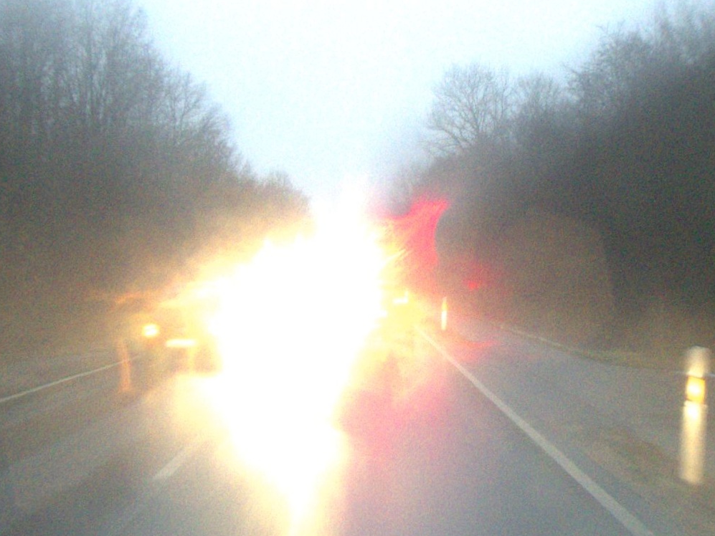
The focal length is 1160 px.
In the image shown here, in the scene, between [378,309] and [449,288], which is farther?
[449,288]

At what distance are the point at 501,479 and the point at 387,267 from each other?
15.4 meters

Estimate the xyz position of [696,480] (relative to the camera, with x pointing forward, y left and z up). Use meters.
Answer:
(9.27, -2.75, -1.64)

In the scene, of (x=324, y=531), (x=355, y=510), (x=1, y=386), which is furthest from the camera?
(x=1, y=386)

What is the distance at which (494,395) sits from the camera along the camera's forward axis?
53.0ft

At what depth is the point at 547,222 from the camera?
5620 centimetres

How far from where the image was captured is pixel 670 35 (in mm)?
30369

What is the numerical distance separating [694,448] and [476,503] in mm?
2251

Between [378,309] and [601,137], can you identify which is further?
[601,137]

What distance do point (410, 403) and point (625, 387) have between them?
48.8 feet

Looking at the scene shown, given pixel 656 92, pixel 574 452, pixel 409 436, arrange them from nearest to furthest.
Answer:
pixel 574 452 → pixel 409 436 → pixel 656 92

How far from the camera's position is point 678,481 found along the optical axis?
9376 millimetres

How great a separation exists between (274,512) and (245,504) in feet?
1.08

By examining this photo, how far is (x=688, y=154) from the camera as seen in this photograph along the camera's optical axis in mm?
35986

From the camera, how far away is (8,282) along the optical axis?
116 ft

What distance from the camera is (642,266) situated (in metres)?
9.48

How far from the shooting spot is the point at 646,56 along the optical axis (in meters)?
30.7

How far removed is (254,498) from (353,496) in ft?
2.30

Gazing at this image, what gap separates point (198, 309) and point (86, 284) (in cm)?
2176

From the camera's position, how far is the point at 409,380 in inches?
957

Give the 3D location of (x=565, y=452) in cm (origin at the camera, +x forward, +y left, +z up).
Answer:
(1043, -189, -160)

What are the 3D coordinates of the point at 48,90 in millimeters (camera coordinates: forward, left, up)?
(42180, 11113, 6085)

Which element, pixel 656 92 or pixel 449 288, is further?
pixel 449 288
